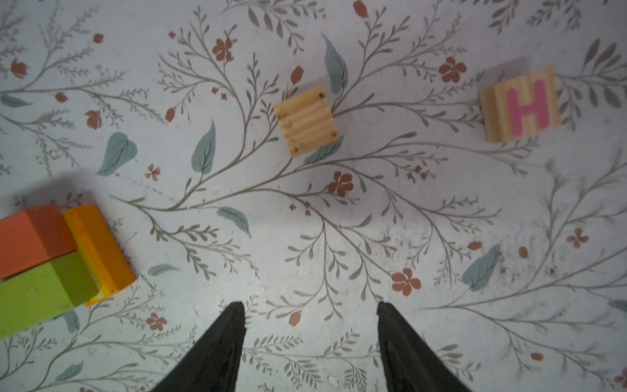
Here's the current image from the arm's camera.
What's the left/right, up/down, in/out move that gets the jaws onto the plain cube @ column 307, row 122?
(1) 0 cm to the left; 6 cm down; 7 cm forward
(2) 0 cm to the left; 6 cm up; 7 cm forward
(2) 0 cm to the left; 6 cm up; 7 cm forward
